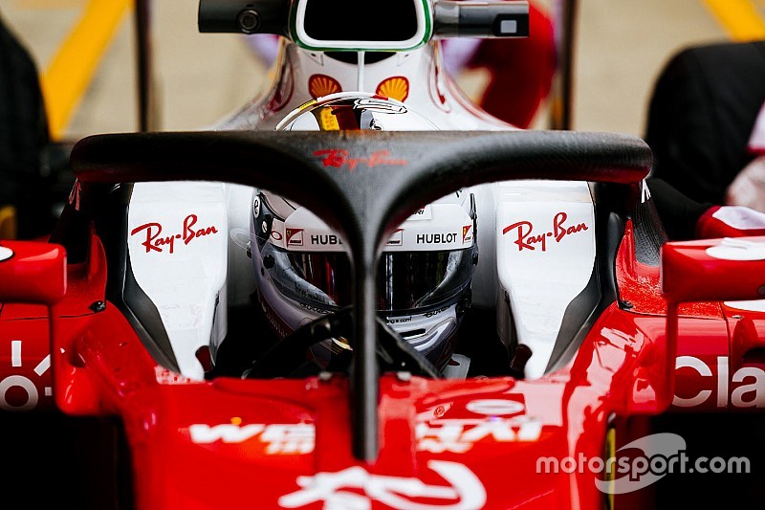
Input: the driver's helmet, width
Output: Approximately 0.29 m
